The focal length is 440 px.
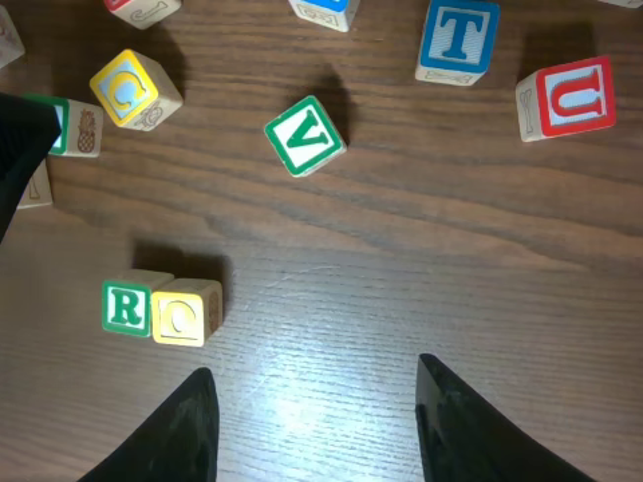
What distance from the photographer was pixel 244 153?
24.7 cm

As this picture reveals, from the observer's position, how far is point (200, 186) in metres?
0.25

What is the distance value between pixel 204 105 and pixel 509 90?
0.539 ft

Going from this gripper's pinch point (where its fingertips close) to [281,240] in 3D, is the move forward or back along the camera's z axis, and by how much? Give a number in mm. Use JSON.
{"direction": "forward", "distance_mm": 157}

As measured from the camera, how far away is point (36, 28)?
0.25m

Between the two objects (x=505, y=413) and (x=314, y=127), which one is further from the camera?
(x=505, y=413)

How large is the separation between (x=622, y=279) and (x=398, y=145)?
135 millimetres

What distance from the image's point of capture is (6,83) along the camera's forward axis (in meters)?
0.26

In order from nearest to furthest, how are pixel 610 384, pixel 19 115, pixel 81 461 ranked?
pixel 19 115, pixel 610 384, pixel 81 461

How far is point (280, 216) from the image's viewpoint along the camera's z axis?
0.820ft

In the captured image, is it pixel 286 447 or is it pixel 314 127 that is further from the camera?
pixel 286 447

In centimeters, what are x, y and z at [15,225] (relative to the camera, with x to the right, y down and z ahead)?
(-20.1, -1.0, 27.5)

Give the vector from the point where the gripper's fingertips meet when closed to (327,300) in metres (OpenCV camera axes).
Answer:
(0.007, 0.000, 0.159)

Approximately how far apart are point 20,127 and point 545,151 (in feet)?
0.82

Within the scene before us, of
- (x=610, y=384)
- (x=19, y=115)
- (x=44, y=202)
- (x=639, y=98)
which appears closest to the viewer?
(x=19, y=115)

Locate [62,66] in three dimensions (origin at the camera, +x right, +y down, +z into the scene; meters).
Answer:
(-0.157, -0.106, 0.254)

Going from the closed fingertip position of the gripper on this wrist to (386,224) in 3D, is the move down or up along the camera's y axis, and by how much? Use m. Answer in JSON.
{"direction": "up", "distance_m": 0.044}

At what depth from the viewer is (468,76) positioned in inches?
8.09

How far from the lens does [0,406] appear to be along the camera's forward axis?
299mm

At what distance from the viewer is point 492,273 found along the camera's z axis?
0.784 feet

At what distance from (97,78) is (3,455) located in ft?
0.92

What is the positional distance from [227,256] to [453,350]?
0.463 ft

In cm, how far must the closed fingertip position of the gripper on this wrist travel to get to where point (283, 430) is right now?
19.6

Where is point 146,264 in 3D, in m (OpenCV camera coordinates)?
(-0.109, 0.015, 0.266)

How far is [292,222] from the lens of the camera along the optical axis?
0.819ft

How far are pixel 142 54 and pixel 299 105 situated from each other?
10.9 centimetres

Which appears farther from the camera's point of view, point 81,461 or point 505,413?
point 81,461
